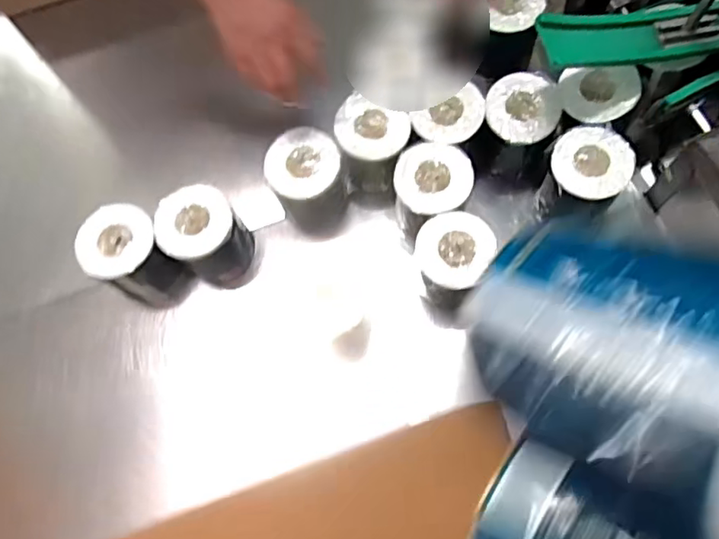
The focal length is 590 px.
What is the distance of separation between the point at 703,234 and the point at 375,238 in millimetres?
420

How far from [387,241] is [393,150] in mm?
157

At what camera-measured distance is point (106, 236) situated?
70.3cm

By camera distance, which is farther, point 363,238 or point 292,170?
point 363,238

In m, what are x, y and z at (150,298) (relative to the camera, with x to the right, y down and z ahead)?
(-0.276, 0.038, 0.776)

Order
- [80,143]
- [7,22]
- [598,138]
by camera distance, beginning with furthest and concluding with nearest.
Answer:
1. [80,143]
2. [7,22]
3. [598,138]

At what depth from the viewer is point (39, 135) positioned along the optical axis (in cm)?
93.4

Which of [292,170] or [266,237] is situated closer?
[292,170]

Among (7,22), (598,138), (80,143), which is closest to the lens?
(598,138)

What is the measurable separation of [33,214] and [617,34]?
34.39 inches

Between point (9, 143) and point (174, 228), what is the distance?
1.280ft

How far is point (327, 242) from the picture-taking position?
2.741 feet

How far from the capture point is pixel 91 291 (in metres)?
0.77

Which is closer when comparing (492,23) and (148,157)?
(492,23)

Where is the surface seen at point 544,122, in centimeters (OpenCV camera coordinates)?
(22.4, -17.7, 71.0)

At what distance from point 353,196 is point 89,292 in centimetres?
37.3

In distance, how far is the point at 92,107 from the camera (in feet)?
3.29

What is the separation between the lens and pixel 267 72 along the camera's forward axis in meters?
0.64

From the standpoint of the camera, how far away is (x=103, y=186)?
1.03 metres

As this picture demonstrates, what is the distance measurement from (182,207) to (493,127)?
39.1 centimetres

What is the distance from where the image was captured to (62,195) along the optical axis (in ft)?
3.21

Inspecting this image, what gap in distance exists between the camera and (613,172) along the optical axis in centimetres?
68.2

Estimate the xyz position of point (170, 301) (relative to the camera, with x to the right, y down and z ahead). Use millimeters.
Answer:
(-254, 42, 788)
